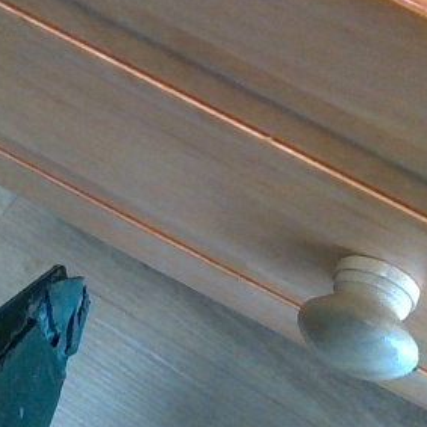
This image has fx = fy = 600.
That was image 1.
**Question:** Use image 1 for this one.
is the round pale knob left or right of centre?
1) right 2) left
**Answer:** 1

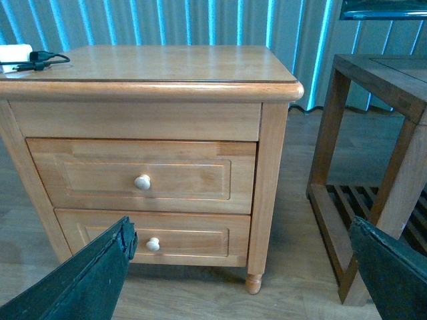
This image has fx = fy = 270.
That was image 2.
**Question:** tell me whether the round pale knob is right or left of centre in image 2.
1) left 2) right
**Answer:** 1

